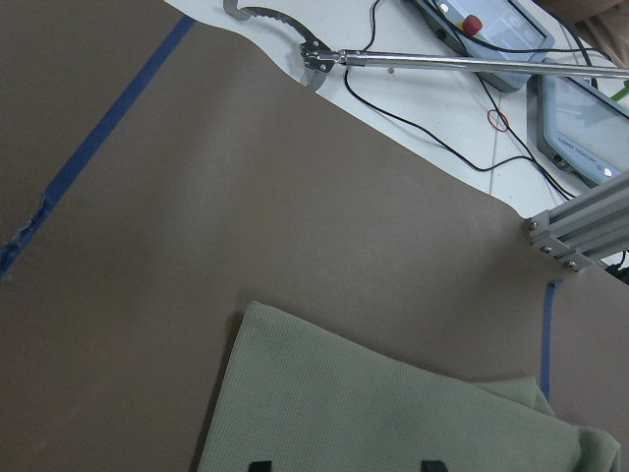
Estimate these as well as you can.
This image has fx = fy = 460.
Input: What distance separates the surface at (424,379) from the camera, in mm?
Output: 334 millimetres.
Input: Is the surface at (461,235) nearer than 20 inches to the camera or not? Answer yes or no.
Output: Yes.
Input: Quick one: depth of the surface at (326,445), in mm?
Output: 284 millimetres.
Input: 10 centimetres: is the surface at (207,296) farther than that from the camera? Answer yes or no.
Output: Yes.
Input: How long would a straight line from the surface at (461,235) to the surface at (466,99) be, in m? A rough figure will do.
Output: 0.36 metres.
